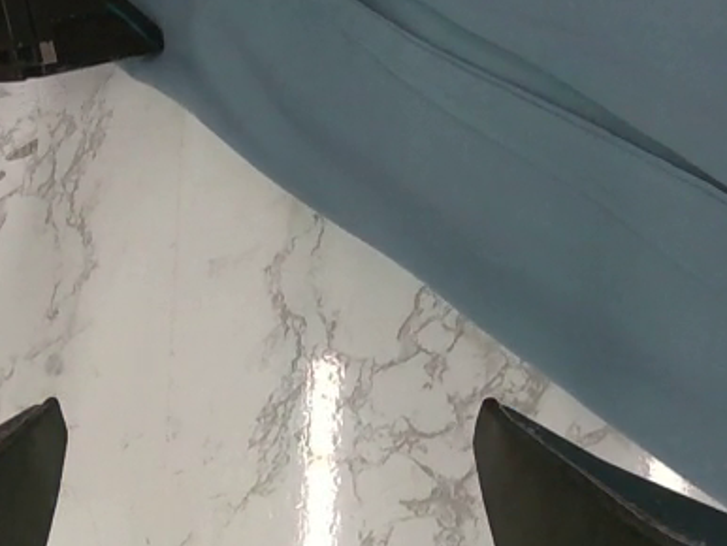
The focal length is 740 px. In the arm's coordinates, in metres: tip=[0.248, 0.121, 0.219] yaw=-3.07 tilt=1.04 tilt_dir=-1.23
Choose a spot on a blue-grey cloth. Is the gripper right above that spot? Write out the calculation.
Blue-grey cloth: pixel (582, 89)
Spot straight below the gripper: (453, 411)
Offset right in the image: about 0.062 m
Offset up in the image: about 0.142 m
Image right, in the arm's axes = (cos(yaw), sin(yaw)) = (cos(-3.07), sin(-3.07)) = (-0.997, -0.072)
Image up, in the arm's axes = (-sin(yaw), cos(yaw)) = (0.072, -0.997)
Move = offset right * image right + offset up * image up = 0.062 * (-0.997, -0.072) + 0.142 * (0.072, -0.997) = (-0.052, -0.146) m
Goal = tip + move = (0.248, 0.121) + (-0.052, -0.146) = (0.196, -0.025) m
Distance to move = sqrt((-0.052)^2 + (-0.146)^2) = 0.155 m
Lined up (within 0.02 m)? 0.155 >= 0.02, so no
